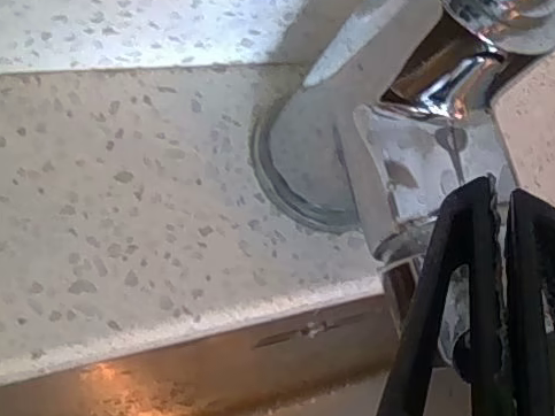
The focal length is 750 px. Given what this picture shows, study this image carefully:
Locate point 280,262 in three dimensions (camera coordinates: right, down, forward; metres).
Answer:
(0.002, 0.017, 0.242)

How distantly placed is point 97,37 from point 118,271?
0.225 feet

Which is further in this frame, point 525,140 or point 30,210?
point 525,140

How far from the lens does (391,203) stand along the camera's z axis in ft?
0.624

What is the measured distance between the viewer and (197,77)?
0.842 ft

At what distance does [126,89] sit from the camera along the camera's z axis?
0.246 m

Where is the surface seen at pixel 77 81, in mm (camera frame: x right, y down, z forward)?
(-59, -38, 241)

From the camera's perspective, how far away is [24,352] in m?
0.208

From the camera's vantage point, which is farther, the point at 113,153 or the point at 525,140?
the point at 525,140

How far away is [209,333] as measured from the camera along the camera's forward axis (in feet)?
0.759

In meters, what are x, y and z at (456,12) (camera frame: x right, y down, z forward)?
(0.044, -0.048, 0.180)

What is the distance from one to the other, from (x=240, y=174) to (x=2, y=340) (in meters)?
0.085

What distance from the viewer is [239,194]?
0.808ft

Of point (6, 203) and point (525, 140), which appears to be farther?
point (525, 140)

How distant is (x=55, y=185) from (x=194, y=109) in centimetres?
5.1

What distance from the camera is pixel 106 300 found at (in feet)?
0.720

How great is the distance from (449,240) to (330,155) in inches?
4.71

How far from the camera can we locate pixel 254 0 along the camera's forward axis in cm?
23.9

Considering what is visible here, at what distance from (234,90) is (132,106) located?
0.035 m

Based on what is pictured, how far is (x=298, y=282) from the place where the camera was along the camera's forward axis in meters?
0.242
